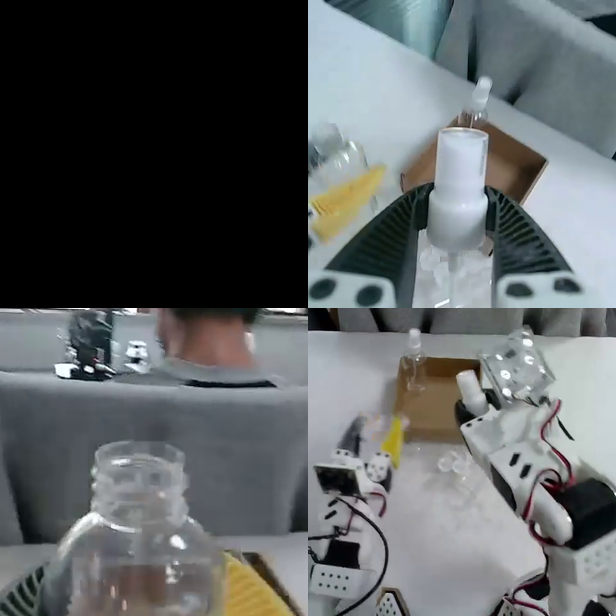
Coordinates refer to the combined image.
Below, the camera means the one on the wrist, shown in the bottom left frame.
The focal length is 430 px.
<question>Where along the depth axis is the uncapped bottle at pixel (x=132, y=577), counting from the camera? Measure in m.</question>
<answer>Depth: 0.089 m.</answer>
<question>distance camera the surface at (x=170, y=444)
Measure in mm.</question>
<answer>The depth is 453 mm.</answer>
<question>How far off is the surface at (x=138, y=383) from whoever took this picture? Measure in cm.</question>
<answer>I'd say 44.0 cm.</answer>
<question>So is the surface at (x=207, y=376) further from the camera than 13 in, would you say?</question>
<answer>Yes</answer>
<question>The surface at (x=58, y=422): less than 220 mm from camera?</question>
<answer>No</answer>
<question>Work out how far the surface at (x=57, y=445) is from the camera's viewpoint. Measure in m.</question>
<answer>The camera is 0.438 m from the surface at (x=57, y=445).</answer>
